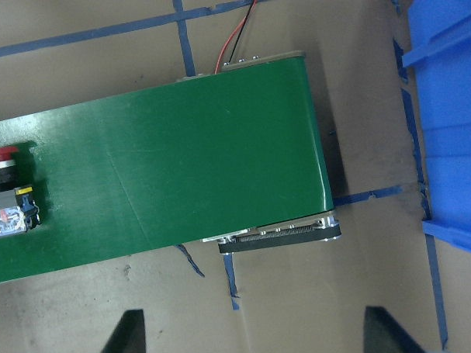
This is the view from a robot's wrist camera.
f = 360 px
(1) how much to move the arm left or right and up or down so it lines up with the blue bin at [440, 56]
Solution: It needs 20.1 cm to the right and 16.4 cm up.
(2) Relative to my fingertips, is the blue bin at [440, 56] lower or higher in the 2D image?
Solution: The blue bin at [440, 56] is higher in the 2D image.
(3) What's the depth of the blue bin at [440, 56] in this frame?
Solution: I'd estimate 35.7 cm.
